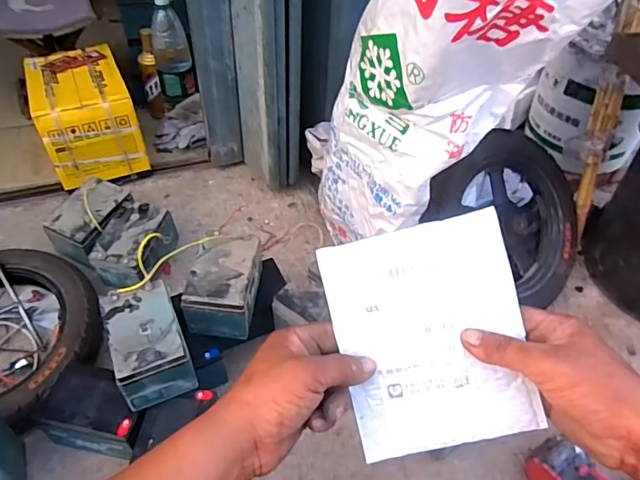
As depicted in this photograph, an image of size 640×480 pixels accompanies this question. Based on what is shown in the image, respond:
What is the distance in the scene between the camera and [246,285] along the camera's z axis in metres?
0.767

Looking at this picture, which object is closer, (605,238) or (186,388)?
(186,388)

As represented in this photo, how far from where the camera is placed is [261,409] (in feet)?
1.110

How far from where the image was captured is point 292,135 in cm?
105.7

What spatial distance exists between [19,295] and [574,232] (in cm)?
108.8

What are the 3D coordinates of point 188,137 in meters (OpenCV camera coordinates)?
(-0.331, -0.257, 1.236)

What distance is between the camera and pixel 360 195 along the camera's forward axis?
32.45 inches

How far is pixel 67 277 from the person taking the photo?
2.917 feet

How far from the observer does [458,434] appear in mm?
394

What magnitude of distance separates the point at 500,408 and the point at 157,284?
1.789 feet

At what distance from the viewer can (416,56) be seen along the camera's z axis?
0.546m

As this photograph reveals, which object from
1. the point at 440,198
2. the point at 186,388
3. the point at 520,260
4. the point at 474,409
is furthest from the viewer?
the point at 520,260

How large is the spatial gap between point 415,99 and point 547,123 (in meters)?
0.730

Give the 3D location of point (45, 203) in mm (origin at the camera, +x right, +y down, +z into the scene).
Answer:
(-614, -81, 1093)

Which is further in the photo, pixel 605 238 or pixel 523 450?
pixel 605 238

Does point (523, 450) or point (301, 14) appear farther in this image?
point (301, 14)

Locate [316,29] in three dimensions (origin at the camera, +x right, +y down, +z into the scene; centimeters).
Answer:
(-0.8, -41.1, 96.1)

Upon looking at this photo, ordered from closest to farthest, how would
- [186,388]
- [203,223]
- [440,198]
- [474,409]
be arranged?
[474,409], [186,388], [440,198], [203,223]

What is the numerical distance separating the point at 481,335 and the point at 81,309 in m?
0.733

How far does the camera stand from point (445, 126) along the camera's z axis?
24.66 inches

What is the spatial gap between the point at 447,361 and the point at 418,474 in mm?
456

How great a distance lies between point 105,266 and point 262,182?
41.7 cm

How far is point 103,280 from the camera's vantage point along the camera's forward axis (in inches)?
37.64
